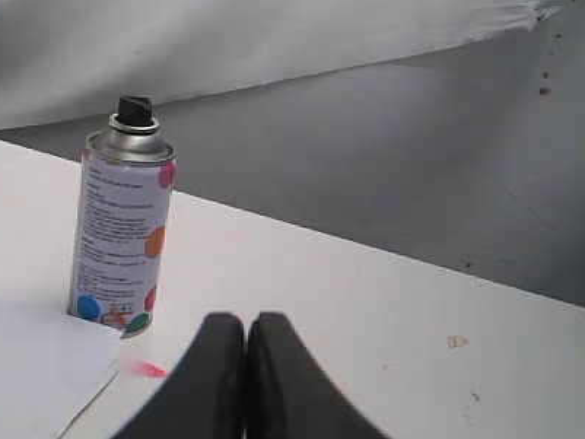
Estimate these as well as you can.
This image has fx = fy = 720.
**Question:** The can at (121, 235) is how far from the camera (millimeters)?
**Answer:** Estimated at 452 mm.

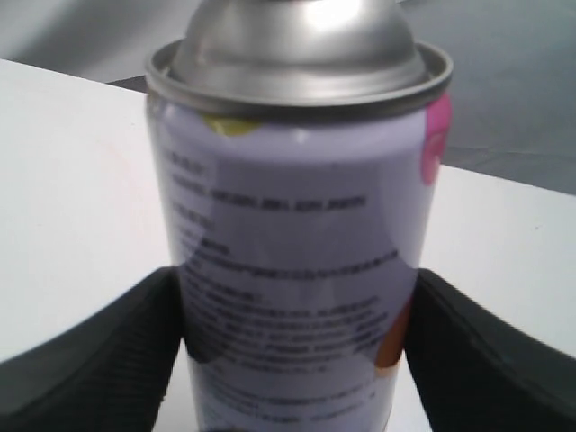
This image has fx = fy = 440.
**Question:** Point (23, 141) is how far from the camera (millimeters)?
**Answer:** Estimated at 325 mm.

